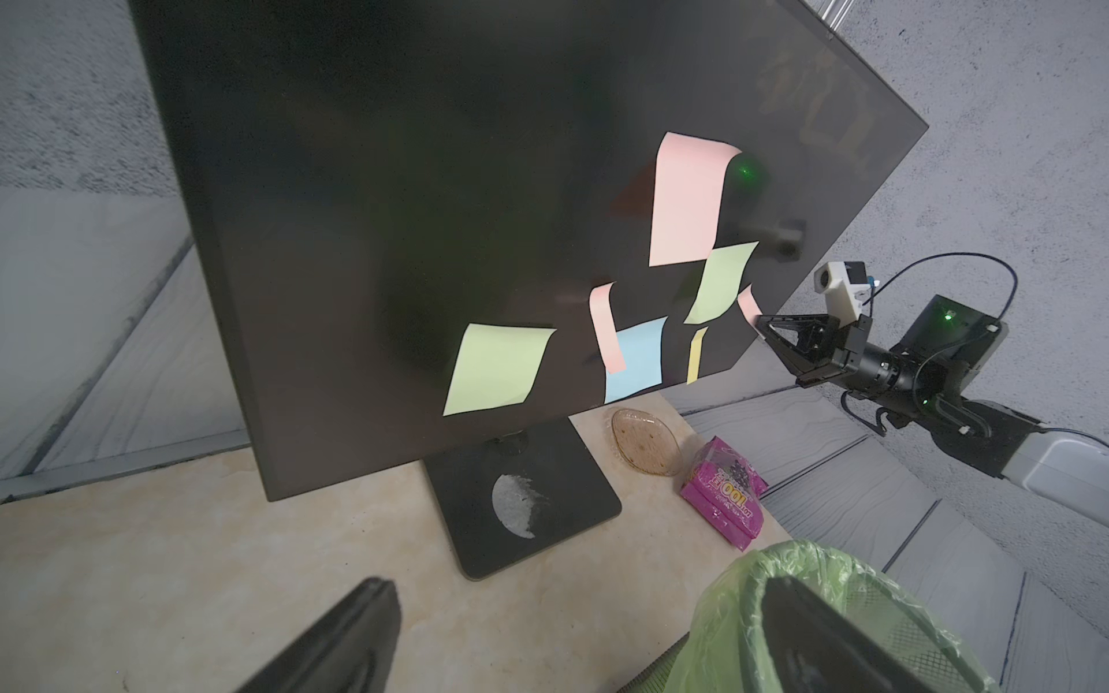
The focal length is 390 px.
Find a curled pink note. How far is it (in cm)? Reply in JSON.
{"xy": [691, 164], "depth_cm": 26.4}
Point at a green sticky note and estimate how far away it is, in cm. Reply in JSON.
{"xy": [498, 352], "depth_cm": 29.3}
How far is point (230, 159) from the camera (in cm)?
14.0
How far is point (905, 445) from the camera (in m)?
0.63
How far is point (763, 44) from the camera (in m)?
0.23
